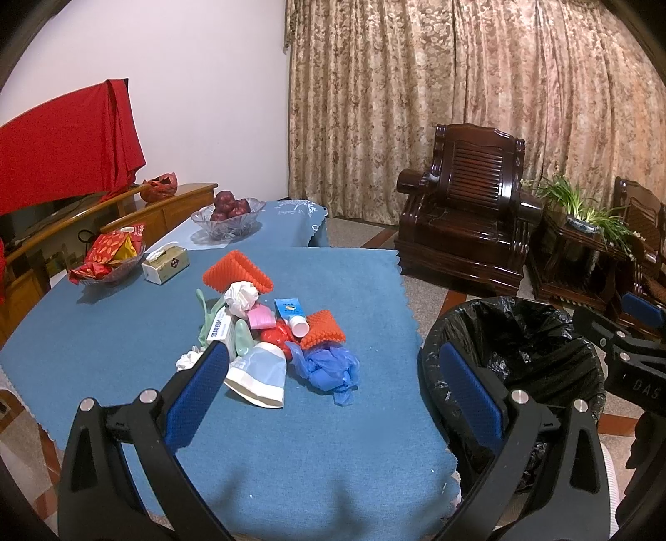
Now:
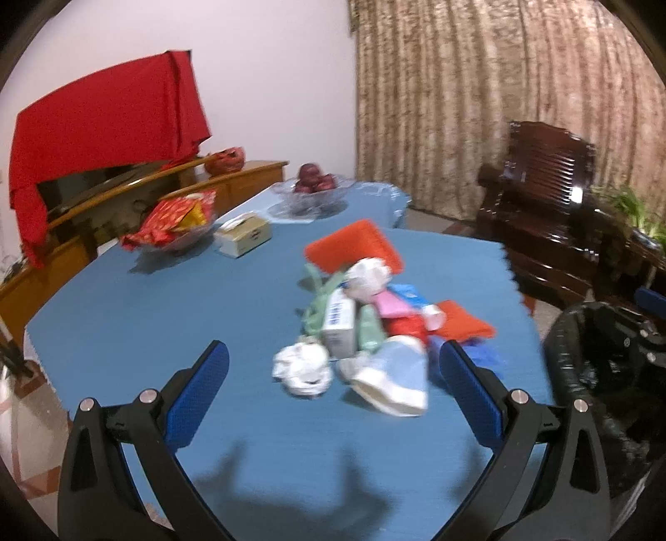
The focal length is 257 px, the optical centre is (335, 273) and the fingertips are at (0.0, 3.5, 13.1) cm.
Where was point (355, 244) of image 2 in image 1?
[230, 271]
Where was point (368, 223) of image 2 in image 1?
[238, 253]
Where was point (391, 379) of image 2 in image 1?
[251, 377]
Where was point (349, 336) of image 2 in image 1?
[227, 344]
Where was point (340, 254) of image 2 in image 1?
[222, 279]
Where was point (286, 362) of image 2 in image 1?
[182, 366]
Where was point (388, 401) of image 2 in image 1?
[253, 395]
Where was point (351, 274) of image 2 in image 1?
[226, 295]
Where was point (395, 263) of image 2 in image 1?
[263, 284]
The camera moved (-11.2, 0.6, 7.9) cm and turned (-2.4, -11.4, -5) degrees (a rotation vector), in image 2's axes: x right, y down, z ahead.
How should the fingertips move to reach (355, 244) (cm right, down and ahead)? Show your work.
Same point in image 1: (230, 271)
Lens distortion: too large to triangulate
Depth ≈ 33.0 cm
Right of the camera = (x - centre x) × depth / focal length = (355 - 335) × 33.0 / 257 = 2.6 cm
Down from the camera = (y - centre y) × depth / focal length = (244 - 273) × 33.0 / 257 = -3.7 cm
Offset = (right, down, depth) - fingertips = (2.6, -3.7, 33.0) - (0.0, 3.5, 13.1) = (2.6, -7.2, 19.9) cm
Between the fingers? no
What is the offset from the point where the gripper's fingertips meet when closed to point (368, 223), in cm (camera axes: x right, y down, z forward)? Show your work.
Same point in image 1: (238, 253)
Lens distortion: too large to triangulate
Depth ≈ 31.6 cm
Right of the camera ≈ 4.2 cm
Down from the camera ≈ -6.3 cm
Offset = (right, down, depth) - fingertips = (4.2, -6.3, 31.6) - (0.0, 3.5, 13.1) = (4.2, -9.8, 18.5) cm
Between the fingers? no
